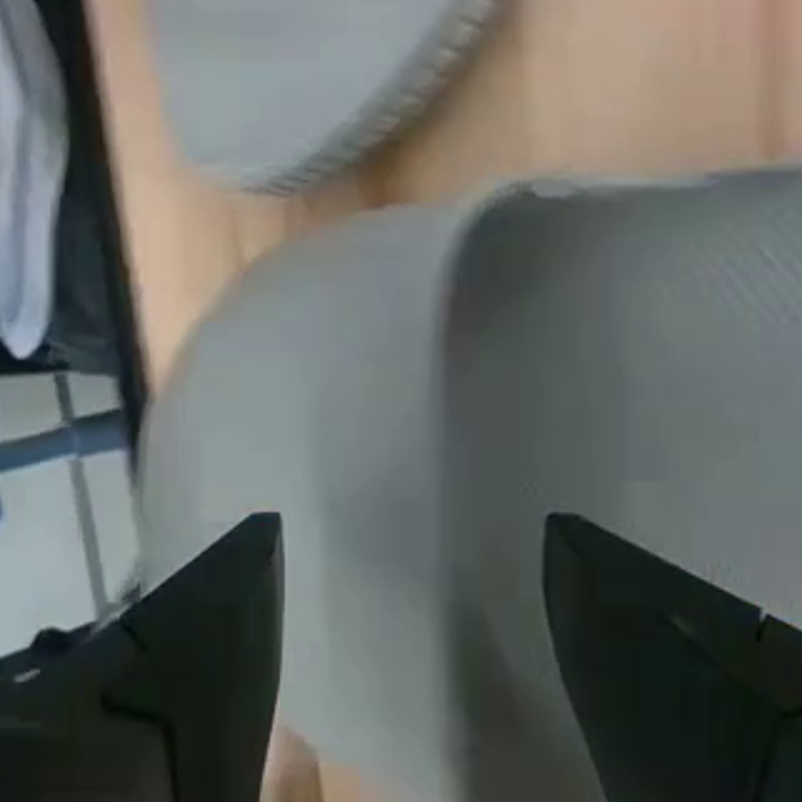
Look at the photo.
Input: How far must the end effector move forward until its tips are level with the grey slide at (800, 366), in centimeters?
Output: Projected onto the approach axis, the distance from the fingertips to the grey slide at (800, 366) comes to 2.4 centimeters.
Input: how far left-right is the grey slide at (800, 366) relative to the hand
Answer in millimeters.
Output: With respect to the gripper tips, the lateral displacement of the grey slide at (800, 366) is 58 millimeters right.
